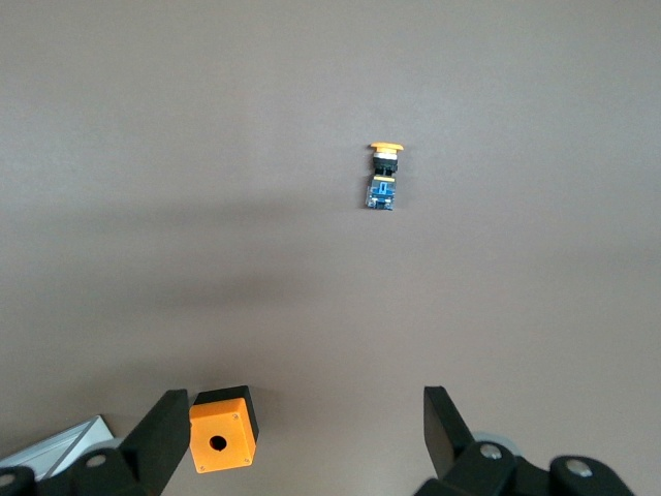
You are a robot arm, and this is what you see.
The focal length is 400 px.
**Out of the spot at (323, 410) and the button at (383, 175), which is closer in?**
The button at (383, 175).

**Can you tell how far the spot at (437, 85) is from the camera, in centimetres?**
About 48cm from the camera.

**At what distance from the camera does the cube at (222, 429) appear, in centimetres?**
About 50cm from the camera.

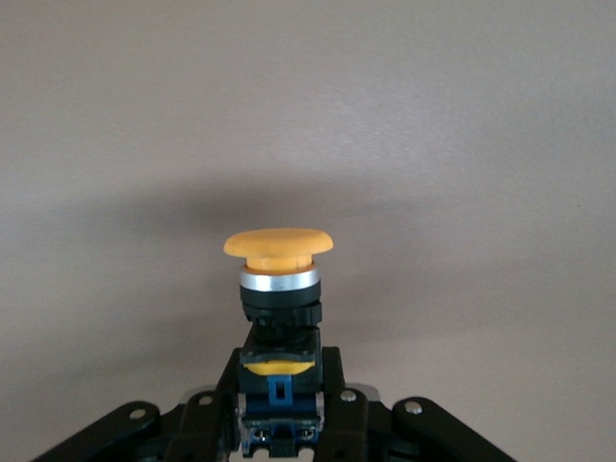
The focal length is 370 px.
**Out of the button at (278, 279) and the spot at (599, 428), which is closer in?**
The button at (278, 279).

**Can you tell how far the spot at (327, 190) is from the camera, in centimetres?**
About 20cm from the camera.

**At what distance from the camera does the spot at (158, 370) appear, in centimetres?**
About 21cm from the camera.

